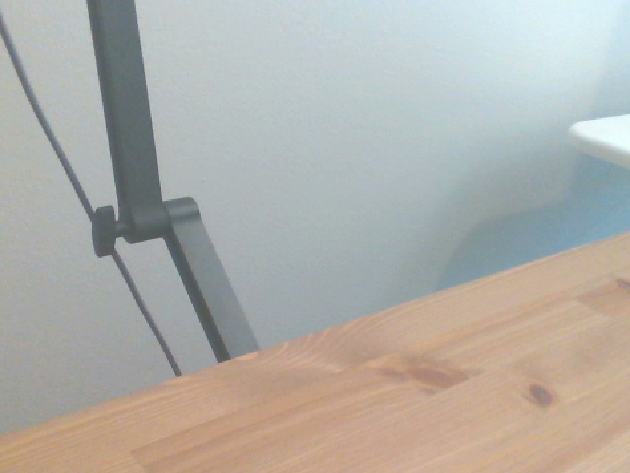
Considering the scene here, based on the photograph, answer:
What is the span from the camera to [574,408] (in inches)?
18.42

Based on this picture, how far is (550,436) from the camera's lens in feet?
1.445

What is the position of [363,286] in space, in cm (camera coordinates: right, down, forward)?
(6.5, 6.7, 108.2)

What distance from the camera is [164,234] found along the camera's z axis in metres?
0.576

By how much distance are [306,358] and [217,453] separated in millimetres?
105

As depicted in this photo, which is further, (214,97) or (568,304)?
(214,97)

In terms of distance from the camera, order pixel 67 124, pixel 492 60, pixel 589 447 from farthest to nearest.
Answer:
pixel 492 60 → pixel 67 124 → pixel 589 447

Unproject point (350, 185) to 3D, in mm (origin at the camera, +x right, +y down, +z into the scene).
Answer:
(43, -63, 990)

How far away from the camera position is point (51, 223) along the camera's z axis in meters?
0.787

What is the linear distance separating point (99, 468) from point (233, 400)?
8.4 cm

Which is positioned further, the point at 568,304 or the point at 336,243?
the point at 336,243

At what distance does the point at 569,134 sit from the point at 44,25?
2.054ft

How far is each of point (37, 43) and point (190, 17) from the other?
0.476 ft

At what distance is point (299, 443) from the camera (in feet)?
1.351

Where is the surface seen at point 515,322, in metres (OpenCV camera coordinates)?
(0.139, 0.060, 0.557)

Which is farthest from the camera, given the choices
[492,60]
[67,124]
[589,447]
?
[492,60]

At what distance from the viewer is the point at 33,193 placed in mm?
763

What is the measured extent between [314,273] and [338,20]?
0.315m

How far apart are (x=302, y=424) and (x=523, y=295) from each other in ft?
0.797

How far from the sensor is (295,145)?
91.4 centimetres

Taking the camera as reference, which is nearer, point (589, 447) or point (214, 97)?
point (589, 447)

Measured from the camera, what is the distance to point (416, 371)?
0.486 m

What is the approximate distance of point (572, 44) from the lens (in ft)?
3.693
